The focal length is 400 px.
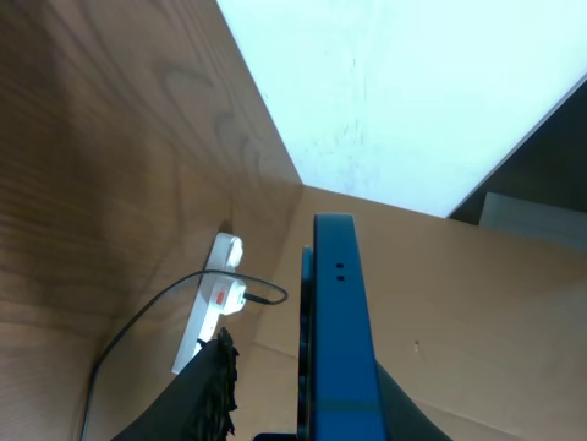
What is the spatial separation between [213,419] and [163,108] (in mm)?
336

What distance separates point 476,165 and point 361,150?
182mm

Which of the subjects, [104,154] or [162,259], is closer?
[104,154]

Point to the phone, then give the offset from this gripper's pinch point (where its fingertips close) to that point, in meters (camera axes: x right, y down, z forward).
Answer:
(335, 331), offset (0.011, -0.010, -0.011)

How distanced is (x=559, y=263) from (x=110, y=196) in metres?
0.907

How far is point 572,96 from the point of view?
1.524 ft

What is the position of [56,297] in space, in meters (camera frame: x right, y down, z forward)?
(-0.181, 0.059, 0.299)

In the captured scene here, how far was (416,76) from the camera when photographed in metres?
0.424

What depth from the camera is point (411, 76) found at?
426mm

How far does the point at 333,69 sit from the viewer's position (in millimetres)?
458

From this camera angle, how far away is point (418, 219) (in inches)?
37.23

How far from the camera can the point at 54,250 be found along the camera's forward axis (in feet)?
0.936

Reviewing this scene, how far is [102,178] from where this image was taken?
31.3cm

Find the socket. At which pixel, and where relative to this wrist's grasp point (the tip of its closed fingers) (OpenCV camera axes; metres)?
[209, 305], offset (-0.113, 0.083, 0.447)

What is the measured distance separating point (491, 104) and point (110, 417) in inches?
21.05

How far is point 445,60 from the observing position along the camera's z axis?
387 millimetres

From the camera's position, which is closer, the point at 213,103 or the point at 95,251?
the point at 95,251

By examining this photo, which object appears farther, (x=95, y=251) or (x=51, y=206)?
(x=95, y=251)

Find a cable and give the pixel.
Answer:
(122, 332)

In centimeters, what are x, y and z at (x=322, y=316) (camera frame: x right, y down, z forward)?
(0.6, 2.1, 8.8)
